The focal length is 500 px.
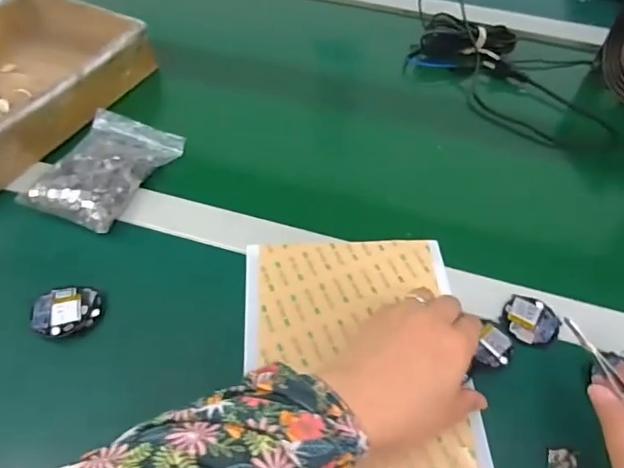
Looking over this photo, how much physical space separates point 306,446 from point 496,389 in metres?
0.186

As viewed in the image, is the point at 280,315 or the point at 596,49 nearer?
the point at 280,315

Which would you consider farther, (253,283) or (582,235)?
(582,235)

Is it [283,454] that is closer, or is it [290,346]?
[283,454]

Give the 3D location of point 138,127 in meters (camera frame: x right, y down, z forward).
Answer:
(-0.182, -0.112, 0.529)

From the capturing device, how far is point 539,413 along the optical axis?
14.52 inches

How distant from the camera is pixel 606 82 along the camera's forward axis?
2.007ft

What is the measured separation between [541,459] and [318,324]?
0.606 feet

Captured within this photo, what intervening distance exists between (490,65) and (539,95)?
0.230 feet

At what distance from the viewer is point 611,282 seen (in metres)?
0.851

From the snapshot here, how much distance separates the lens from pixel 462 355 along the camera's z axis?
319 millimetres

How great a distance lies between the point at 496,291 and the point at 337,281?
0.134 meters

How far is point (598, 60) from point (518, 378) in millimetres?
446

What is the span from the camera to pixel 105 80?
542 millimetres

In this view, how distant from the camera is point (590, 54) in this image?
621 mm

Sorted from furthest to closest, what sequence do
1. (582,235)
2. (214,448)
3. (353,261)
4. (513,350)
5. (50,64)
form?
(582,235), (50,64), (353,261), (513,350), (214,448)

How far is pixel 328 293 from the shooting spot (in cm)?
42.3

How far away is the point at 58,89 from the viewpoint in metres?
0.488

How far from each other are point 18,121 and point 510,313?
0.465 m

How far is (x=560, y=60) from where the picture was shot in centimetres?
65.0

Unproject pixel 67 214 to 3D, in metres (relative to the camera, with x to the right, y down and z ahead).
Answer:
(-0.214, -0.017, 0.441)

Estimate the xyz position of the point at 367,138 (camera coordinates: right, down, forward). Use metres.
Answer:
(0.106, -0.180, 0.951)

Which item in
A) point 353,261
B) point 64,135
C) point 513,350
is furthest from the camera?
point 64,135
